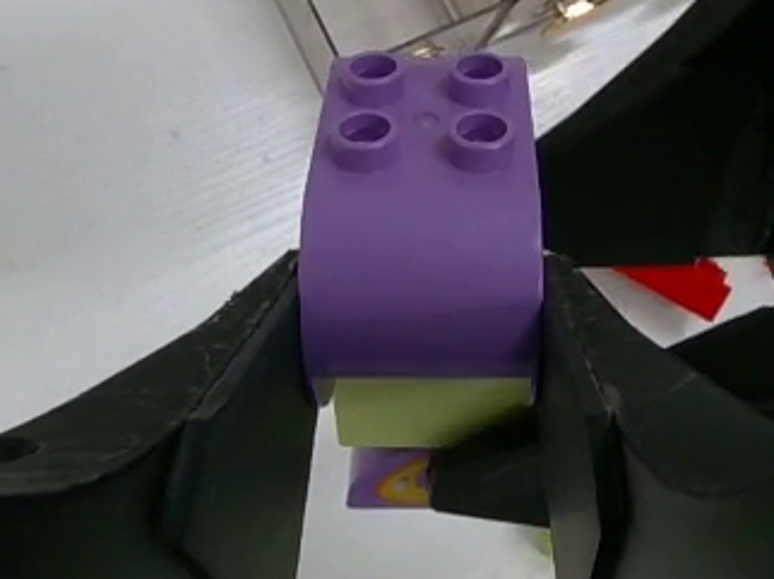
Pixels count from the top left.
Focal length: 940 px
The real-world width of the purple brick at (x=419, y=229) is close to 0.031 m.
Straight-line distance, the purple lego at (x=388, y=479) to the purple brick at (x=419, y=229): 0.066 m.
Between the purple brick at (x=419, y=229) and the purple lego at (x=388, y=479), the object deeper in the scene is the purple lego.
